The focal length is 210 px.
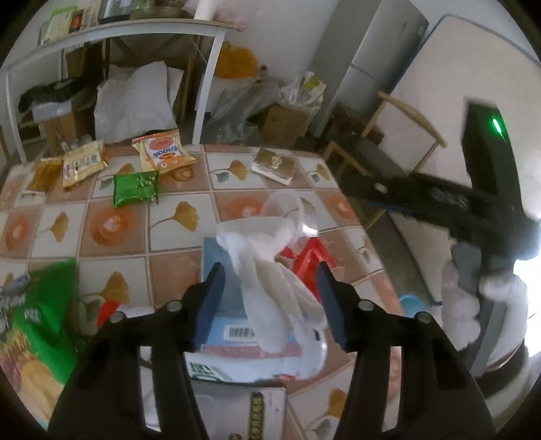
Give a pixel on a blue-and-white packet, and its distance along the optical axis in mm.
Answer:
(233, 325), 111 mm

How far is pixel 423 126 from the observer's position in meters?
0.764

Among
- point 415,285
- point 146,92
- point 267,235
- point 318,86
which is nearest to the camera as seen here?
point 267,235

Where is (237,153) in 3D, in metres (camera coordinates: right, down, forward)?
(-0.068, -0.122, 0.392)

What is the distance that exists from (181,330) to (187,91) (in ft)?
4.972

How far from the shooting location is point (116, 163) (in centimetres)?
27.3

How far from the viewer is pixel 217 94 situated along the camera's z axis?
1231mm

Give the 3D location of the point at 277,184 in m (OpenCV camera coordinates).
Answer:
(0.011, -0.056, 0.373)

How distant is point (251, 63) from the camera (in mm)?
1280

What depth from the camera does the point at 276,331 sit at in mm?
97

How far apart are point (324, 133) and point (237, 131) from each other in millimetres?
791

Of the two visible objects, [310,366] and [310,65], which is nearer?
[310,366]

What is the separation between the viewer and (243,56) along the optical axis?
123.9 cm

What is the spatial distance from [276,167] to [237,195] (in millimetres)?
88

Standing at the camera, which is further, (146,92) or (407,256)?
(407,256)

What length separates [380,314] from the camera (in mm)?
67

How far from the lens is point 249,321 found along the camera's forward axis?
11.3 cm

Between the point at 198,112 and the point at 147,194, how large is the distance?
58.0 cm
